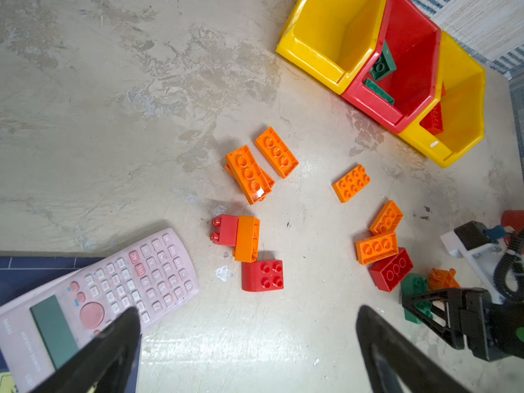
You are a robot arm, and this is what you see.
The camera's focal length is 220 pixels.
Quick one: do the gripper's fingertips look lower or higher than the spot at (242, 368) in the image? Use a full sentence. In the image, the gripper's fingertips appear higher than the spot at (242, 368).
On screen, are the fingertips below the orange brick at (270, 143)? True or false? True.
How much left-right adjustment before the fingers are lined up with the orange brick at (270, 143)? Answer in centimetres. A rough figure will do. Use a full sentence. Taken left-right from the claw, the orange brick at (270, 143) is located 3 centimetres to the right.
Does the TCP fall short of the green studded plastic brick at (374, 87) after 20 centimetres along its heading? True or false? true
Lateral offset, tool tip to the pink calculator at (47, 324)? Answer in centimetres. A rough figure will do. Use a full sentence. The TCP must translate sideways to align with the pink calculator at (47, 324), by 17 centimetres to the left.
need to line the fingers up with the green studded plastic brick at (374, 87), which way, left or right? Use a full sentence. With respect to the fingers, the green studded plastic brick at (374, 87) is located on the right.
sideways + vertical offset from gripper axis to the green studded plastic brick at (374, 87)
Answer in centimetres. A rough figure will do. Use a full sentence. The in-plane displacement from the gripper axis to the green studded plastic brick at (374, 87) amounts to 22 centimetres to the right and 7 centimetres up.
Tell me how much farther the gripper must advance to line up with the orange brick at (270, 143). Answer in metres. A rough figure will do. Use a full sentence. The axial distance from the jaws to the orange brick at (270, 143) is 0.24 metres.
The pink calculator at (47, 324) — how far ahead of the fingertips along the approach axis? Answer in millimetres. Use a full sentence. The axial distance from the jaws to the pink calculator at (47, 324) is 59 millimetres.
